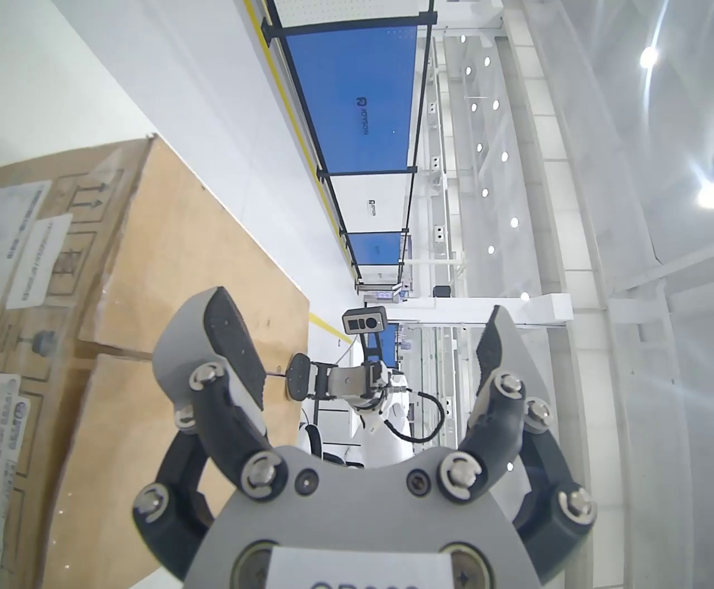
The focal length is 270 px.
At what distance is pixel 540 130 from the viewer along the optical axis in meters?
5.147

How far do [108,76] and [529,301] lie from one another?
21.858ft

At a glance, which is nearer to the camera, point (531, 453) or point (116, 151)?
point (531, 453)

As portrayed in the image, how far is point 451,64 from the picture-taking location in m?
6.637

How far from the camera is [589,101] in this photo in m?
4.299

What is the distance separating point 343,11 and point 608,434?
22.722ft

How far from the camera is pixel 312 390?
1.168 ft

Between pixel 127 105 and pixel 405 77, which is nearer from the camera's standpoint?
pixel 127 105

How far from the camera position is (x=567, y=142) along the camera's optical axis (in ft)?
16.397

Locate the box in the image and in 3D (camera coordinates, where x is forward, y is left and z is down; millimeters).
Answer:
[168, 269], at (152, 115, -15)

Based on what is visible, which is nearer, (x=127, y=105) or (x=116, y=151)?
(x=116, y=151)

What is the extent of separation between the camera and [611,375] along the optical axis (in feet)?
15.317

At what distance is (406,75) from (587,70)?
15.427 ft

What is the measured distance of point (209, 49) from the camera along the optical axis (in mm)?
1224

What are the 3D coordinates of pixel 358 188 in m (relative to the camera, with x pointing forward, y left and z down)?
(3.281, 0.062, -1.319)

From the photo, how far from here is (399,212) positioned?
3.718m

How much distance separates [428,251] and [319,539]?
673.8 centimetres

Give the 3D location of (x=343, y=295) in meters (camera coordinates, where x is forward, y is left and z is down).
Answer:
(4.881, 0.372, 0.020)
